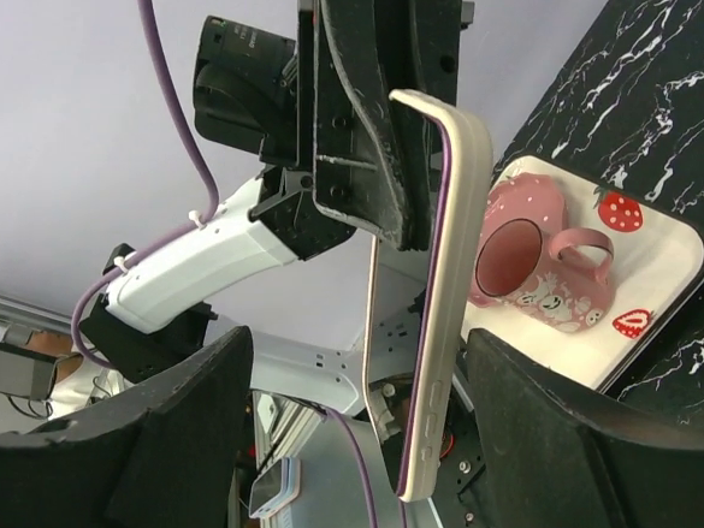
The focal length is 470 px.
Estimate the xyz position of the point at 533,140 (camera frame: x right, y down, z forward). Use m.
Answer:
(0.274, -0.187, 0.703)

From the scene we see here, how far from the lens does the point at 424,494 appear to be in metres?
0.172

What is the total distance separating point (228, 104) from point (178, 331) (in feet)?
0.859

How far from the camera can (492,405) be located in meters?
0.108

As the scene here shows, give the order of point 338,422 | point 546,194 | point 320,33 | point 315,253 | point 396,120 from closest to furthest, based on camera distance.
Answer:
point 396,120, point 320,33, point 315,253, point 546,194, point 338,422

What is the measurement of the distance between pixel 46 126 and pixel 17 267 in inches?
9.30

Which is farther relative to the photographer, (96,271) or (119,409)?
(96,271)

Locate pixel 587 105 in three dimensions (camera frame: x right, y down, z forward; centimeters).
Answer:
(32.1, -21.6, 63.1)

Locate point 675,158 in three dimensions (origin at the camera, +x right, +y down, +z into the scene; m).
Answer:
(0.342, -0.112, 0.486)

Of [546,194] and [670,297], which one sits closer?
[670,297]

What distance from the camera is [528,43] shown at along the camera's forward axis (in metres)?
0.724

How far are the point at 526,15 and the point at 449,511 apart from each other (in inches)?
27.80

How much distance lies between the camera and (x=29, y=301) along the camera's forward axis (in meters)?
0.778

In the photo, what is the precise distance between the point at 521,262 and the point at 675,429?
41.4cm

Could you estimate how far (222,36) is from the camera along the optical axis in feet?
0.887

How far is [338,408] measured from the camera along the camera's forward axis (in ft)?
1.772

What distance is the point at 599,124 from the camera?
59.8cm

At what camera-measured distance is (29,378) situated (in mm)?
726

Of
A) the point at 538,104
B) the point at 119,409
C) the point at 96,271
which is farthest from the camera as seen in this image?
the point at 96,271

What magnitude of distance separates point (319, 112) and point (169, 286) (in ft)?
0.834

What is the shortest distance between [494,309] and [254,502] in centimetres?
66.2

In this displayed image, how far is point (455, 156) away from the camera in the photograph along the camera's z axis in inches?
4.70

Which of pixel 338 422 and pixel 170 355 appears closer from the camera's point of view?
pixel 170 355
